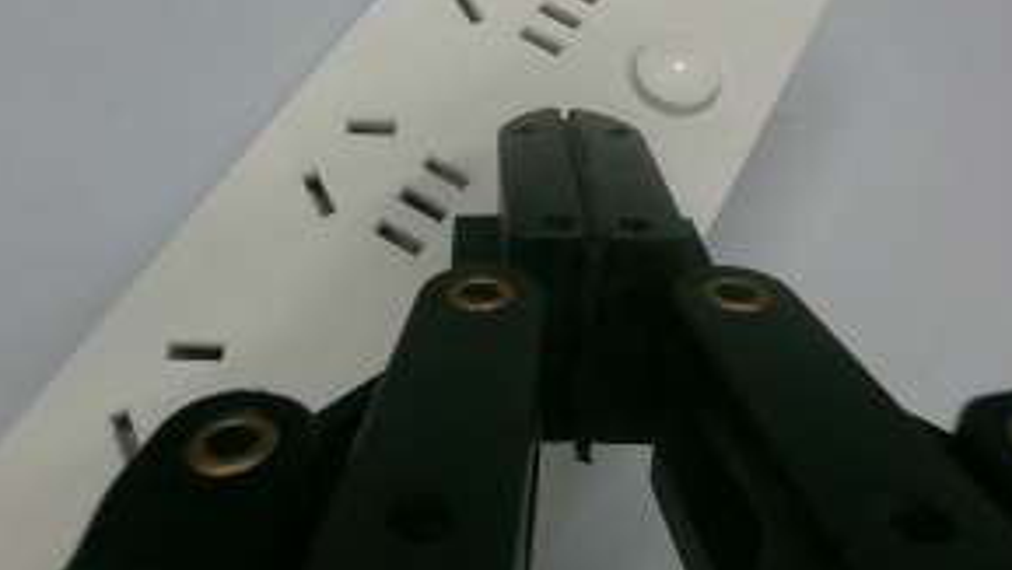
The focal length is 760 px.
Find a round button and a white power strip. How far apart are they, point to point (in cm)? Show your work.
Round button: pixel (677, 71), depth ≈ 13.1 cm
White power strip: pixel (348, 215), depth ≈ 12.0 cm
Gap in the image plane ≈ 6.0 cm
Depth gap = 13.1 − 12.0 = 1.1 cm
Straight-line distance = √(gap in the image plane² + depth gap²) = √(6.0² + 1.1²) = 6.1 cm
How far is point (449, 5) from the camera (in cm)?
13.7
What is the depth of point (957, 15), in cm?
17.9
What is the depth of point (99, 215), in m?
0.15
